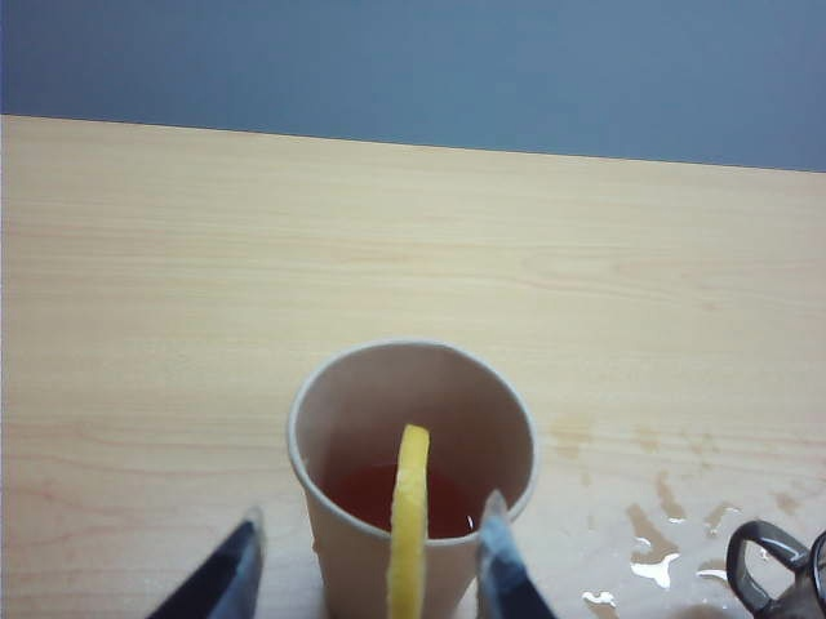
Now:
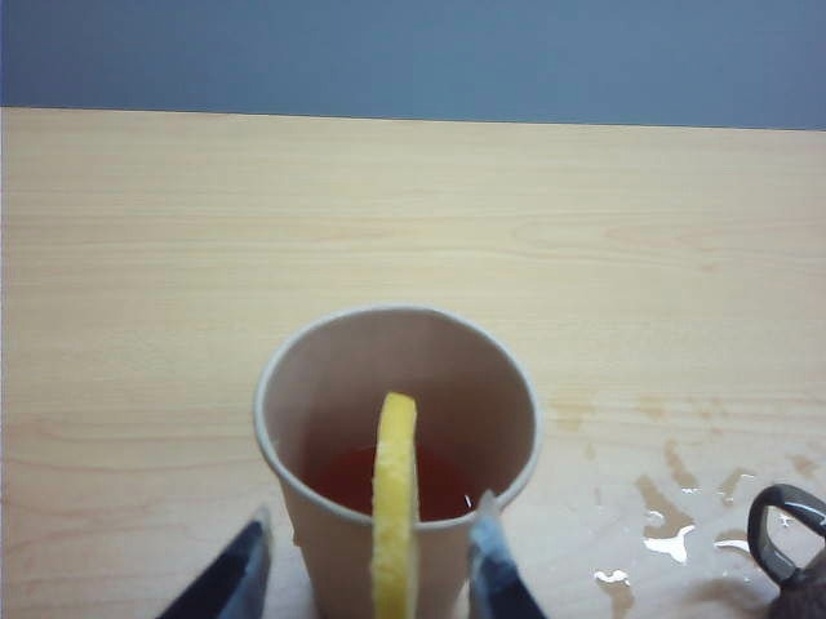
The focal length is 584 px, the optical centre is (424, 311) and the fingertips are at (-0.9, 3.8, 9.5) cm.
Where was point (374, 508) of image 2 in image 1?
[392, 526]
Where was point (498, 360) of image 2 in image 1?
[504, 395]
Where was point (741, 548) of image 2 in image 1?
[721, 578]
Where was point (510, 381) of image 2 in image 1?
[513, 414]
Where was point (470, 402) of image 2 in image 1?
[476, 431]
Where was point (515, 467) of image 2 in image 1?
[513, 494]
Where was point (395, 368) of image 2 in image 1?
[410, 396]
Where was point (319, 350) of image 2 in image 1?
[343, 377]
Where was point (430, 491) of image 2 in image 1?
[437, 511]
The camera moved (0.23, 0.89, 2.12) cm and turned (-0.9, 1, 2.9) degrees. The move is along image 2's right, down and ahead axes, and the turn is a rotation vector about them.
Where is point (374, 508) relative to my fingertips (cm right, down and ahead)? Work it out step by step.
Same point in image 1: (392, 526)
Lens distortion: small
Without the rotation = (392, 526) rotated by (0.9, -1, -2.9) degrees = (393, 517)
Shift in x = 393 - 374 = 19 px
Pixels from centre = 393 - 424 = -31 px
Depth = (focal length * move right - pixels from centre * move ahead) / shift = (584 * 0.23 - (-31) * 2.12) / 19 = (134.32 - (-65.72)) / 19 = 200.04 / 19 = 10.5 cm
Right of the camera = (x - centre x) * depth / focal length = (374 - 424) * 10.5 / 584 = -0.9 cm
Down from the camera = (y - centre y) * depth / focal length = (508 - 311) * 10.5 / 584 = 3.5 cm
Offset = (right, down, depth) - fingertips = (-0.9, 3.5, 10.5) - (-0.9, 3.8, 9.5) = (0.0, -0.3, 1.0) cm
Between the fingers? maybe
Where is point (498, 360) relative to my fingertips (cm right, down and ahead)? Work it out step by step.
Same point in image 1: (504, 395)
Lens distortion: small
Without the rotation = (504, 395) rotated by (0.9, -1, -2.9) degrees = (497, 382)
Shift in y = 382 - 360 = 22 px
Pixels from centre = 382 - 311 = 71 px
Depth = (focal length * move down - pixels from centre * move ahead) / shift = (584 * 0.89 - 71 * 2.12) / 22 = (519.76 - 150.52) / 22 = 369.24 / 22 = 16.8 cm
Right of the camera = (x - centre x) * depth / focal length = (498 - 424) * 16.8 / 584 = 2.1 cm
Down from the camera = (y - centre y) * depth / focal length = (360 - 311) * 16.8 / 584 = 1.4 cm
Offset = (right, down, depth) - fingertips = (2.1, 1.4, 16.8) - (-0.9, 3.8, 9.5) = (3.0, -2.4, 7.3) cm
Between the fingers? no
